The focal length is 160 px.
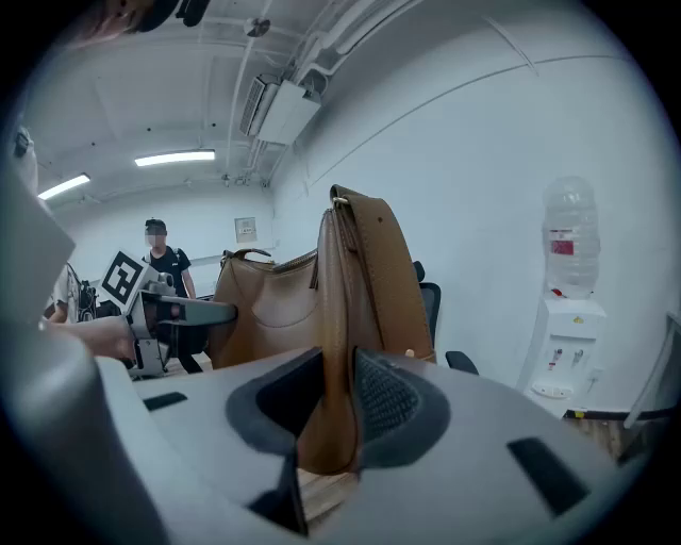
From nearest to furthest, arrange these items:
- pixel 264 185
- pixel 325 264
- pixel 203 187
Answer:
pixel 325 264 < pixel 203 187 < pixel 264 185

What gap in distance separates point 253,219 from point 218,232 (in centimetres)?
78.9

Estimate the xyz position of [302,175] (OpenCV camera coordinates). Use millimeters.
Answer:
(-567, -1411, 2136)

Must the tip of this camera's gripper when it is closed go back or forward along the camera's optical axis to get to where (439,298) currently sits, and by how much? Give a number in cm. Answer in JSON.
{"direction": "forward", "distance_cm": 73.6}

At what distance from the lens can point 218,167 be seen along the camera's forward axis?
2.168 m

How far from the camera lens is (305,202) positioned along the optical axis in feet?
7.199

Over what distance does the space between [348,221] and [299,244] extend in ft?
8.426

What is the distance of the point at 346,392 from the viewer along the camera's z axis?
96mm

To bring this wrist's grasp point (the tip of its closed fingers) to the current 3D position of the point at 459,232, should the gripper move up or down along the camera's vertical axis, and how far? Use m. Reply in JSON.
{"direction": "up", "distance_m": 0.285}

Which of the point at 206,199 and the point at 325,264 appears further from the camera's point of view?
the point at 206,199

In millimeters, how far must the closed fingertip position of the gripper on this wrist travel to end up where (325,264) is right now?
57

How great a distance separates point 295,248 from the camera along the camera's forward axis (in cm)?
269.4

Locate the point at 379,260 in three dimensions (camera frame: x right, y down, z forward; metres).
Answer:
(0.026, -0.007, 0.109)

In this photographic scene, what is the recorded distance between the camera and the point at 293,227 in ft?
8.699

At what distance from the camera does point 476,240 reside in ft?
2.513

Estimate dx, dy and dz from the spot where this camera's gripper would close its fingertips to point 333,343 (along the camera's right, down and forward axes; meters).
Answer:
(0.002, -0.005, -0.007)

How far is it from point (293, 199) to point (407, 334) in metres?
2.823

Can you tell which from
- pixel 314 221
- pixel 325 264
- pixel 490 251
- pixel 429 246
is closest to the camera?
pixel 325 264

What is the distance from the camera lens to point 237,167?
2382mm

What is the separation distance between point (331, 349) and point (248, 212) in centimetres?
383.4

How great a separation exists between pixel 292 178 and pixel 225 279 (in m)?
2.765

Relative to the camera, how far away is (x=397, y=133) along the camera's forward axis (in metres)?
0.974

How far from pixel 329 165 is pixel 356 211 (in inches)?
76.51

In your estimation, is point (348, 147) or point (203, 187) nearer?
point (348, 147)

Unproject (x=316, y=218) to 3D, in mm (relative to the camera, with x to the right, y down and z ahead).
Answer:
(-326, -686, 2055)

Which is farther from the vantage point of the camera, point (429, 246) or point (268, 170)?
point (268, 170)

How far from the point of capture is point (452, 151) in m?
0.735
